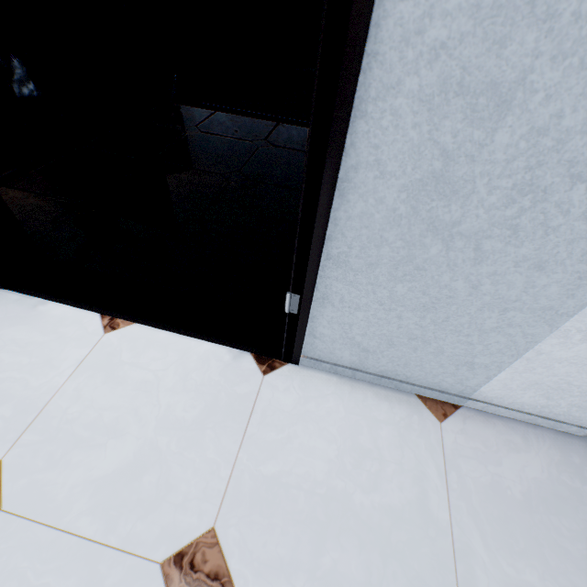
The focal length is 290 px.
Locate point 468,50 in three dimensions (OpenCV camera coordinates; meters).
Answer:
(0.29, -0.40, 0.49)

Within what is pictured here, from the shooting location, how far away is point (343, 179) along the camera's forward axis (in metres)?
0.69

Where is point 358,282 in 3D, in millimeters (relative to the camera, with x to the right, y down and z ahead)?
(200, -33, 910)

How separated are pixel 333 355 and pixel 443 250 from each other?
635mm

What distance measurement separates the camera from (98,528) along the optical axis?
89 cm

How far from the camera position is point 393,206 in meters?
0.71

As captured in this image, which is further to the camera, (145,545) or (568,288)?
(145,545)

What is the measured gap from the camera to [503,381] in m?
1.09

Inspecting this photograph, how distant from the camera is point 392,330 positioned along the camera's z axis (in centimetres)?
103

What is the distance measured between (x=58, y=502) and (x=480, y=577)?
4.33 feet

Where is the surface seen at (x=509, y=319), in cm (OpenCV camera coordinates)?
(64, 8, 87)

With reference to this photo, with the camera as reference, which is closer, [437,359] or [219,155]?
[437,359]

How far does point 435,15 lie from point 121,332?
4.85 ft

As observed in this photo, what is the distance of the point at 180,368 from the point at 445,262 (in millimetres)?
1084

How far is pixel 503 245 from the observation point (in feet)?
2.34

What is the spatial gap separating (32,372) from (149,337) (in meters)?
0.44

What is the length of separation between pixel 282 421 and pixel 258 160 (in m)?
2.30

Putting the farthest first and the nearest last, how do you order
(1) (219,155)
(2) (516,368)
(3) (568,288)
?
(1) (219,155) → (2) (516,368) → (3) (568,288)

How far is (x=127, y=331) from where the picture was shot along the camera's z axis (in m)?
1.35

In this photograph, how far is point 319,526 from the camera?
94 cm

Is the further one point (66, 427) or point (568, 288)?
point (66, 427)

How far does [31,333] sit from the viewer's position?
1.30 metres

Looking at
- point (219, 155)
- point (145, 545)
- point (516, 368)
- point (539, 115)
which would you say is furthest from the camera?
point (219, 155)
